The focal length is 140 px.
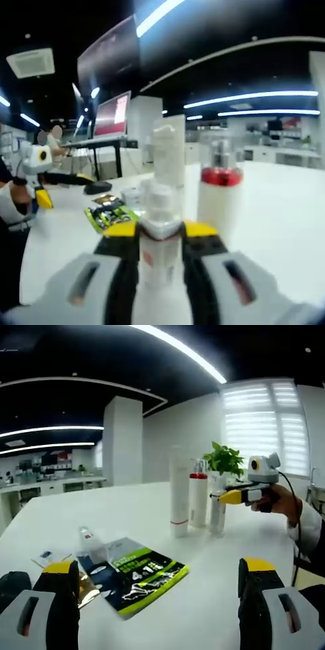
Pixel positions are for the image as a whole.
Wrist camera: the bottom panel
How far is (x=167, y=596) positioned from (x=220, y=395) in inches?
123.86

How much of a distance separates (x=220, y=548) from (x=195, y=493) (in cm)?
13.7

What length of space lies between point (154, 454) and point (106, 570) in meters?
3.709

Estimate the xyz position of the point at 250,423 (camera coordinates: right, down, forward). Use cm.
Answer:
(155.7, -115.7, 199.1)

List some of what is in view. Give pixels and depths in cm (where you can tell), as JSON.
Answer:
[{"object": "white table", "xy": [136, 508], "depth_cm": 49.6}, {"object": "small clear bottle", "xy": [217, 509]}, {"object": "red collar", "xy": [198, 476], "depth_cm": 32.4}, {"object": "green-and-black leaflet", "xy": [136, 574], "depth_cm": 16.5}, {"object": "tall white tube", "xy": [180, 491], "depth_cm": 27.4}]

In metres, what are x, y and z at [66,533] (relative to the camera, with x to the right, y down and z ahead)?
(-0.230, 0.106, 0.273)

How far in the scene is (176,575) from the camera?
16.5cm

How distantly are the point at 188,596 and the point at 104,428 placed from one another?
3.447 metres

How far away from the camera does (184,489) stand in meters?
0.277

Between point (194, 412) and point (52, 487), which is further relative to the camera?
point (194, 412)

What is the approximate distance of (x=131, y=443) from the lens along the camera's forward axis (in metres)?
2.860

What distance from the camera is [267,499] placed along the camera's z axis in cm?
27.6

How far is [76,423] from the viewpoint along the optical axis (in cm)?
354.0

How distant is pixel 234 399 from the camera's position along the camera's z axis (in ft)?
6.889

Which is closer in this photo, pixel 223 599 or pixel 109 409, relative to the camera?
pixel 223 599

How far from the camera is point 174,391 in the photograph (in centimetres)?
264.0

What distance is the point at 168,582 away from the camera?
15.0 cm

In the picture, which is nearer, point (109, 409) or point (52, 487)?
point (52, 487)
